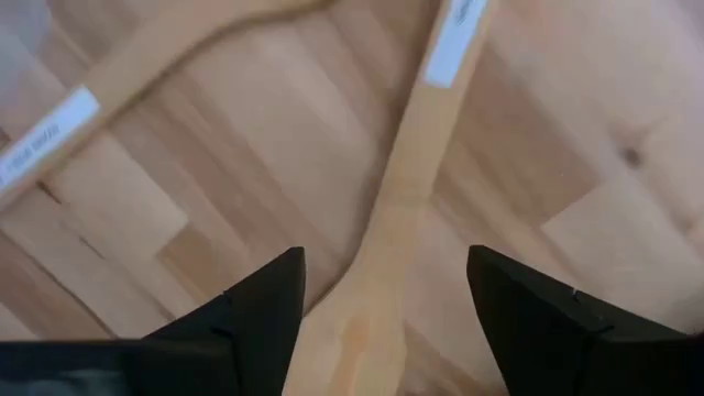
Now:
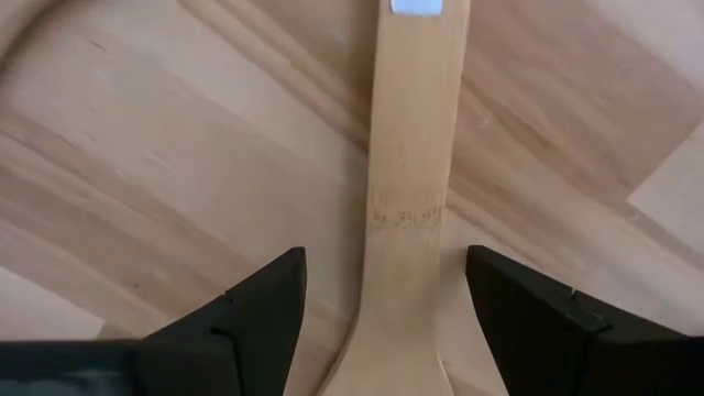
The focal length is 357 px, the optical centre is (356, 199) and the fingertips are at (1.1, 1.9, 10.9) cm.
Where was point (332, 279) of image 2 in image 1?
[344, 227]
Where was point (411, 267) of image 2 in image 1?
[401, 235]
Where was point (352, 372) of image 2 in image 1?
[339, 294]
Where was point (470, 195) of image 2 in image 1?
[446, 199]
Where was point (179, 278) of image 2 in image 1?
[248, 207]
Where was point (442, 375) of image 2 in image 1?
[399, 320]
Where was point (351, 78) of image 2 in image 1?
[390, 108]
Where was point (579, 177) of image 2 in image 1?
[513, 204]
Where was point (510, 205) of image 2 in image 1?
[469, 211]
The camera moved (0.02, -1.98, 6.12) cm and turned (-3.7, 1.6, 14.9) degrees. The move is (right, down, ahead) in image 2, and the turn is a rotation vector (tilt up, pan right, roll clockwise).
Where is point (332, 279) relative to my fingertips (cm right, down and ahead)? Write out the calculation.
Match in image 1: (344, 227)
Lens distortion: small
Corrected for the turn = (344, 227) rotated by (3.7, -1.6, -14.9) degrees = (339, 208)
Shift in y = 208 − 279 = -71 px
Pixels from centre = 208 − 199 = 9 px
Depth = (focal length × move down − pixels from centre × move ahead) / shift = (357 × (-1.98) − 9 × 6.12) / (-71) = (-706.86 − 55.08) / (-71) = -761.94 / (-71) = 10.7 cm
Right of the camera = (x − centre x) × depth / focal length = (332 − 356) × 10.7 / 357 = -0.7 cm
Down from the camera = (y − centre y) × depth / focal length = (279 − 199) × 10.7 / 357 = 2.4 cm
From the fingertips = (right, down, depth) − fingertips = (-0.7, 2.4, 10.7) − (1.1, 1.9, 10.9) = (-1.8, 0.5, -0.2) cm
Would closing now pinch that exact spot? yes
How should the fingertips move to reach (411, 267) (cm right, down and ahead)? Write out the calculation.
Match in image 1: (401, 235)
Lens distortion: small
Corrected for the turn = (401, 235) rotated by (3.7, -1.6, -14.9) degrees = (396, 201)
Shift in y = 201 − 267 = -66 px
Pixels from centre = 201 − 199 = 2 px
Depth = (focal length × move down − pixels from centre × move ahead) / shift = (357 × (-1.98) − 2 × 6.12) / (-66) = (-706.86 − 12.24) / (-66) = -719.1 / (-66) = 10.9 cm
Right of the camera = (x − centre x) × depth / focal length = (411 − 356) × 10.9 / 357 = 1.7 cm
Down from the camera = (y − centre y) × depth / focal length = (267 − 199) × 10.9 / 357 = 2.1 cm
From the fingertips = (right, down, depth) − fingertips = (1.7, 2.1, 10.9) − (1.1, 1.9, 10.9) = (0.6, 0.2, 0.0) cm
Would closing now pinch that exact spot? yes
